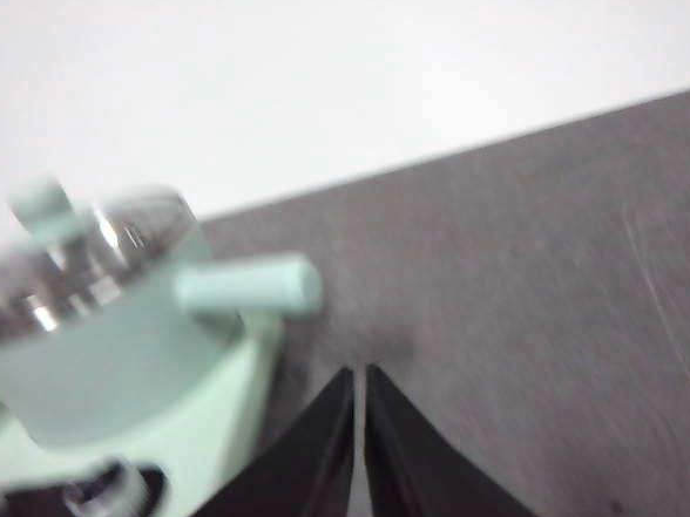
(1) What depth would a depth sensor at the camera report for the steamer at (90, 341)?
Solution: Approximately 290mm
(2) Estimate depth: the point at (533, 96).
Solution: Approximately 677mm
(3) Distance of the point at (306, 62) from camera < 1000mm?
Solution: Yes
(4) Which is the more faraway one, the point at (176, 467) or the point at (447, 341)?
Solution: The point at (447, 341)
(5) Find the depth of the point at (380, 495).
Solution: Approximately 98mm
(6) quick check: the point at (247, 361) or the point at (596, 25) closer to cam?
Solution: The point at (247, 361)
